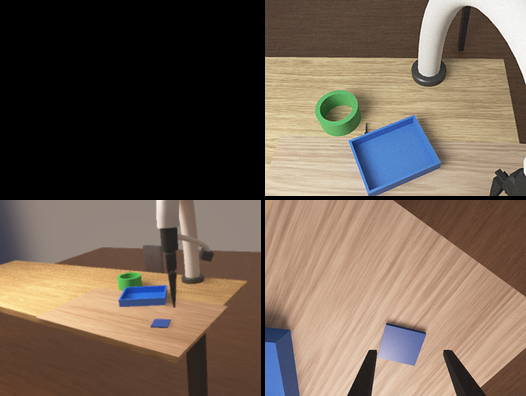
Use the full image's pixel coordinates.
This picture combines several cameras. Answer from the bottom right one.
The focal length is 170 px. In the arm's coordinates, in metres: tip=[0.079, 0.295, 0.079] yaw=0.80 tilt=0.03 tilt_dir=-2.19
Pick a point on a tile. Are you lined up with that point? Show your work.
Tile: pixel (401, 344)
Where the gripper would land: (407, 314)
Gap right in the image: about -0.006 m
Gap up in the image: about -0.038 m
Image right, in the arm's axes = (cos(yaw), sin(yaw)) = (cos(0.80), sin(0.80)) = (0.697, 0.717)
Image up, in the arm's axes = (-sin(yaw), cos(yaw)) = (-0.717, 0.697)
Move = gap right * image right + gap up * image up = -0.006 * (0.697, 0.717) + (-0.038) * (-0.717, 0.697) = (0.023, -0.031) m
Target = tip + move = (0.079, 0.295) + (0.023, -0.031) = (0.102, 0.264) m
Length of the move = sqrt(0.023^2 + (-0.031)^2) = 0.039 m
Lined up (within 0.02 m)? 0.039 >= 0.02, so no
